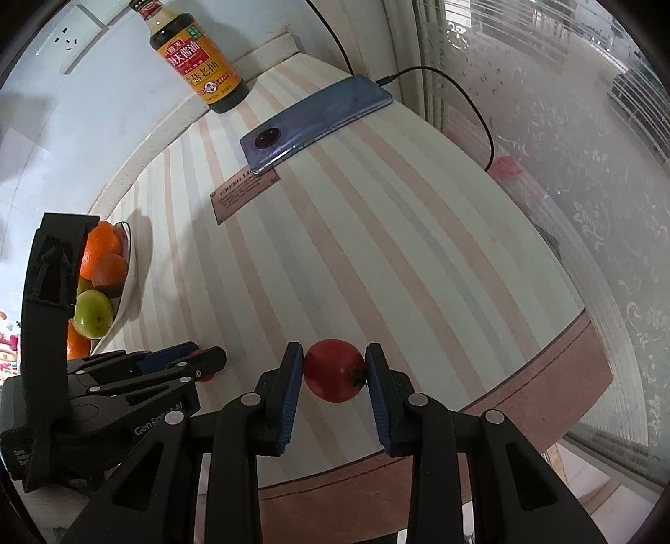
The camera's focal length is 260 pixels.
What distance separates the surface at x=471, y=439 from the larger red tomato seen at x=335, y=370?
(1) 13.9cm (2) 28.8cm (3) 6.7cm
(3) 6.7cm
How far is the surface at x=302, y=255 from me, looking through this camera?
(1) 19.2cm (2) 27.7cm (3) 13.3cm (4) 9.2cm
(1) 19.2cm
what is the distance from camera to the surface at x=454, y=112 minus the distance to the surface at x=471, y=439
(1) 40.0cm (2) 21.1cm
(2) 21.1cm
